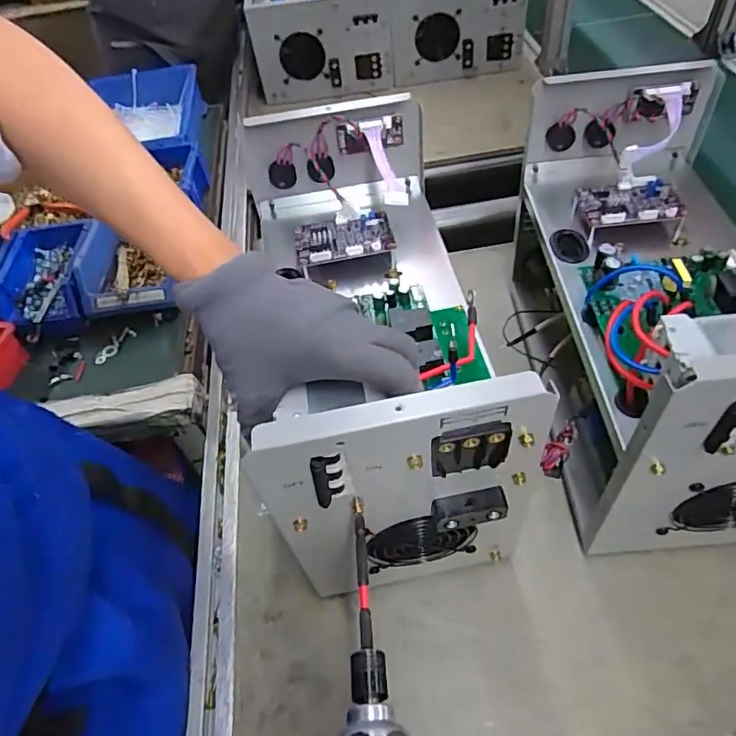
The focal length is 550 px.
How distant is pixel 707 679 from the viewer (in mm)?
441

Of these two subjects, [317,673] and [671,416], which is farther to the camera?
[317,673]

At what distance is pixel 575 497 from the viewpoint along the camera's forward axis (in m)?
0.513

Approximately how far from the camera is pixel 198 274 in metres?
0.317

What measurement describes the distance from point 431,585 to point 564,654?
0.405ft

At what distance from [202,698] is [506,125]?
1.012 m

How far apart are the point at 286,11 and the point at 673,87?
2.475 feet

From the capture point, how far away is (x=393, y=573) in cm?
50.7

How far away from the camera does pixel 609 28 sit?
1176 millimetres

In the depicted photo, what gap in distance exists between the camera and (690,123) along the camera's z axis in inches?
21.50

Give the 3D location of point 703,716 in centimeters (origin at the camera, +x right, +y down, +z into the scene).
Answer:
(26.1, 27.0, 42.6)

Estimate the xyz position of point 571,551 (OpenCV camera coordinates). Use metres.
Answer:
(0.188, 0.169, 0.505)

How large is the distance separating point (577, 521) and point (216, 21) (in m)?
1.199

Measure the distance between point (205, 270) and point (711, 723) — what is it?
1.642 ft

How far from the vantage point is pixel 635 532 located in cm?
46.3

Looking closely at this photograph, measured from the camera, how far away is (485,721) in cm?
44.5

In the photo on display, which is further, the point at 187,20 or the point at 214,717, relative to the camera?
the point at 187,20

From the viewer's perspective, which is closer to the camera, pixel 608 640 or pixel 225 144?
pixel 608 640

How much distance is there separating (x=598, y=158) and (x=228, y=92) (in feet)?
3.157

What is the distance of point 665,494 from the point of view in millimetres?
399

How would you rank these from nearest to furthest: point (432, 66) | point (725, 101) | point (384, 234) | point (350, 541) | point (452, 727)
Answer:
point (350, 541), point (452, 727), point (384, 234), point (725, 101), point (432, 66)

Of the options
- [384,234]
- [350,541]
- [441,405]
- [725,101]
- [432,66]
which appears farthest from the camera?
[432,66]

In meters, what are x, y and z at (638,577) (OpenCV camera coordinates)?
(0.241, 0.187, 0.488)
